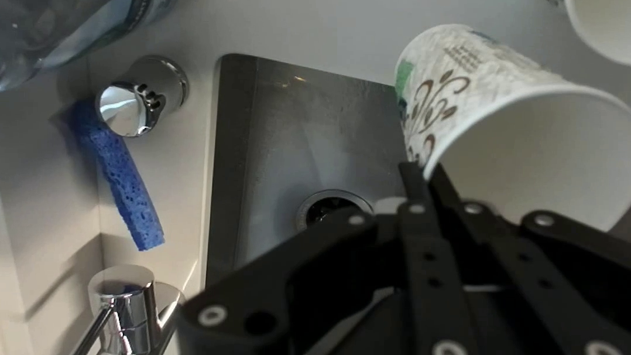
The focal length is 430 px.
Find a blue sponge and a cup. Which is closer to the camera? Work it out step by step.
Blue sponge: at (99, 140), depth ≈ 29.4 cm
Cup: at (533, 139), depth ≈ 20.1 cm
Depths: 20.1 < 29.4
Closer: cup
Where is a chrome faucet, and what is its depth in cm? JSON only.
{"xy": [133, 329], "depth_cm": 36.1}
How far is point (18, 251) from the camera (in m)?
0.304
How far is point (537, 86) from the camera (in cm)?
14.1
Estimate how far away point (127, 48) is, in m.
0.332
